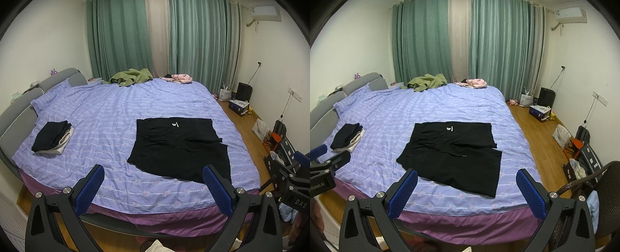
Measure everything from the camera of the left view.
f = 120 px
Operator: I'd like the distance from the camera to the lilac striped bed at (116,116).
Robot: The camera is 0.87 meters from the lilac striped bed at (116,116).
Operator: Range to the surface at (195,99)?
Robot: The depth is 1.11 meters.
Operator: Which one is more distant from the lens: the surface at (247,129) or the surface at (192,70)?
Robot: The surface at (192,70) is the more distant one.
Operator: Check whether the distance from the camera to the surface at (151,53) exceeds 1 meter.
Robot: yes
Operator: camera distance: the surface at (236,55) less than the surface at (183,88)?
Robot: no
